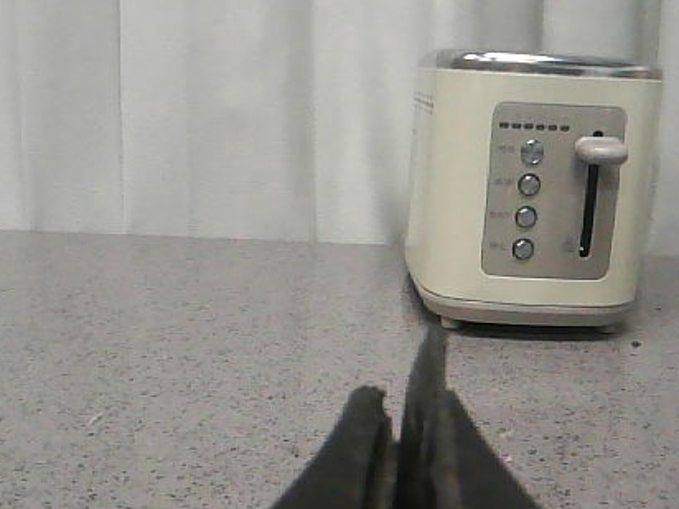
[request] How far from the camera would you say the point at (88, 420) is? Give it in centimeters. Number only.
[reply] 40.2
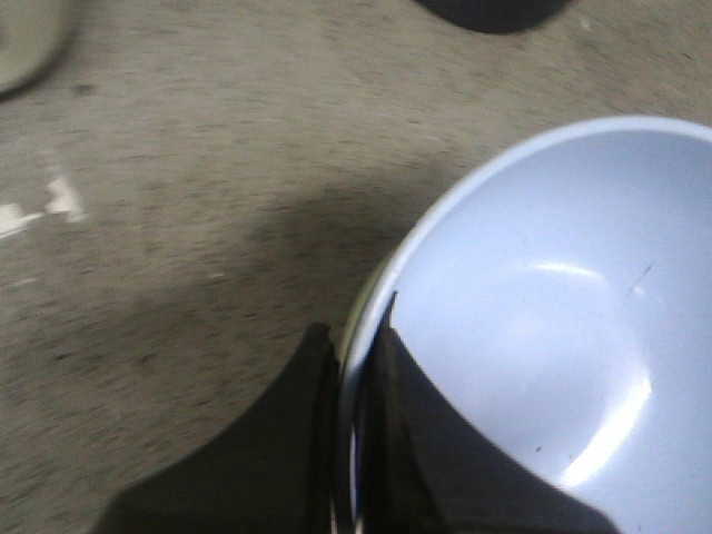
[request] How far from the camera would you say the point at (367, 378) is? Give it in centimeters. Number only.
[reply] 11.0
